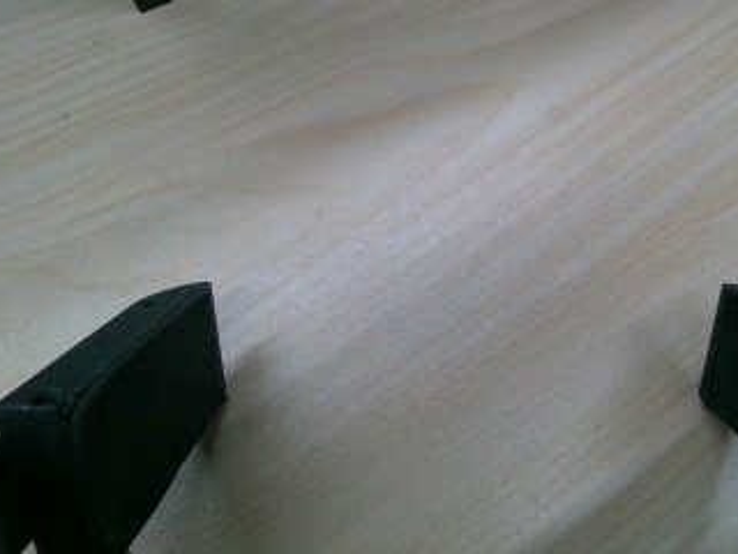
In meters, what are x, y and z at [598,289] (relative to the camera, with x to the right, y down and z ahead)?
(0.050, 0.003, 0.105)

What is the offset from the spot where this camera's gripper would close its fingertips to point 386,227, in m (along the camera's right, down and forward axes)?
(-0.016, -0.019, 0.005)

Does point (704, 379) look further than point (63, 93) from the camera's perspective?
No

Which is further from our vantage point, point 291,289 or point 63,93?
point 63,93

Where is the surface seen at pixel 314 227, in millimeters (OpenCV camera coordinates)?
(-12, -12, 119)

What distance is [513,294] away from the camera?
0.349 feet

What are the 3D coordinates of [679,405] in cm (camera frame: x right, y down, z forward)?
(6.1, 2.5, 9.2)

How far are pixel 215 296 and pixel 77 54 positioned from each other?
0.093m

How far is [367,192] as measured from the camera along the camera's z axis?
0.122 meters

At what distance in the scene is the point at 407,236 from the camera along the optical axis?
115 millimetres

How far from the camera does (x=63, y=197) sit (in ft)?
0.424

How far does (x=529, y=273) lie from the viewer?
0.108m

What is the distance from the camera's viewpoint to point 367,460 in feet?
0.312

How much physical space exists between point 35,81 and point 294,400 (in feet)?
0.392

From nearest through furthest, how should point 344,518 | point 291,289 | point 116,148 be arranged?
point 344,518, point 291,289, point 116,148

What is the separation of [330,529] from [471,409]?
0.111 ft

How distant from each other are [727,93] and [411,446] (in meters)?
0.123

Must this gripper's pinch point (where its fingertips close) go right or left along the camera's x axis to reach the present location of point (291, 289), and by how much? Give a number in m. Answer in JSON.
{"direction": "left", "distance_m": 0.037}

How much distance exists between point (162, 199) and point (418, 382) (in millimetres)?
76

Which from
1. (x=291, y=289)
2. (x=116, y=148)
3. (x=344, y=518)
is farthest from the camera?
(x=116, y=148)

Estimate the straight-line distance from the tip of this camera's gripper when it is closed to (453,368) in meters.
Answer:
0.016

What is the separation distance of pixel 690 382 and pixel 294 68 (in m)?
0.125

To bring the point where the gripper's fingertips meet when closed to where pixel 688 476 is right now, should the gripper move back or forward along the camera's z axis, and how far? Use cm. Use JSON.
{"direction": "back", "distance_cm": 2.5}

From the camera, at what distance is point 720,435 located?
0.294ft

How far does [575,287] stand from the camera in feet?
0.346

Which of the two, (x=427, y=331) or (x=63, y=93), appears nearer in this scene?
(x=427, y=331)

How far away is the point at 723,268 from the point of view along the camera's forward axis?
10.3 cm
